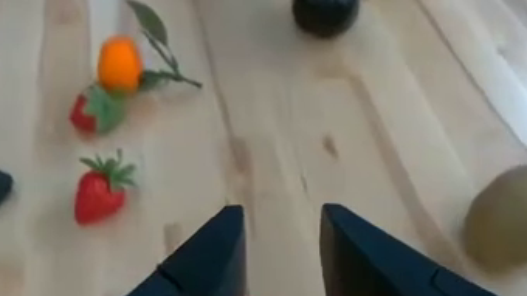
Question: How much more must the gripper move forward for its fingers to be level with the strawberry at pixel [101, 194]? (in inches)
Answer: 7.5 in

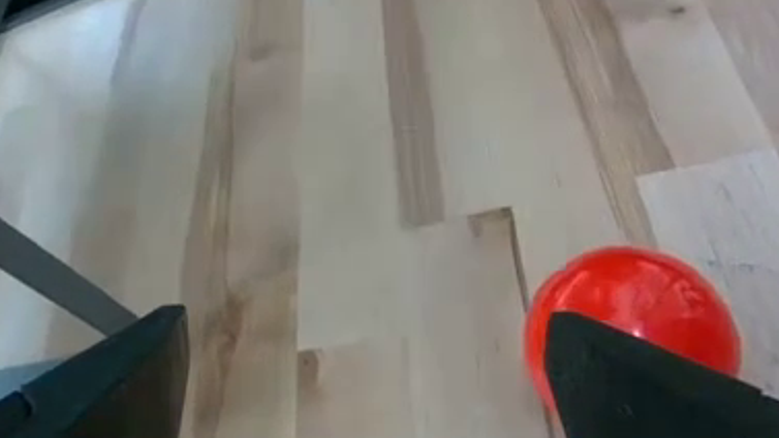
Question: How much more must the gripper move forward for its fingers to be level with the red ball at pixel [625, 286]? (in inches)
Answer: 2.5 in

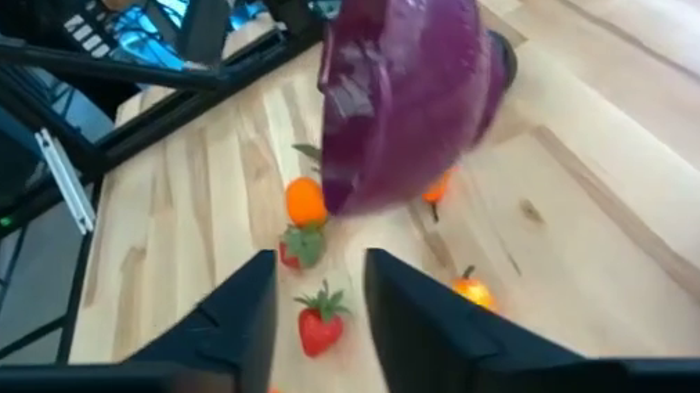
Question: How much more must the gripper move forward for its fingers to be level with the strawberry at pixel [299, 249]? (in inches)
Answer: 9.1 in

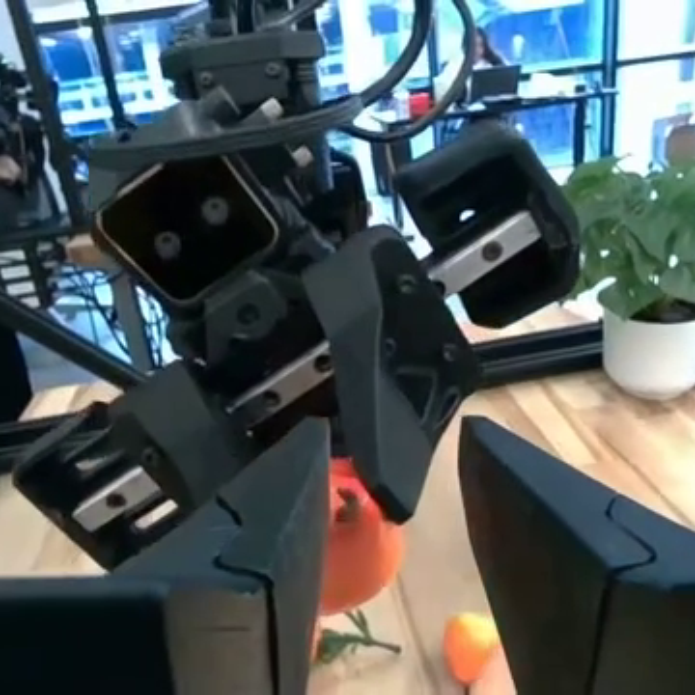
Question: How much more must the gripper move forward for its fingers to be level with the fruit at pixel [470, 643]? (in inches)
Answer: 6.9 in

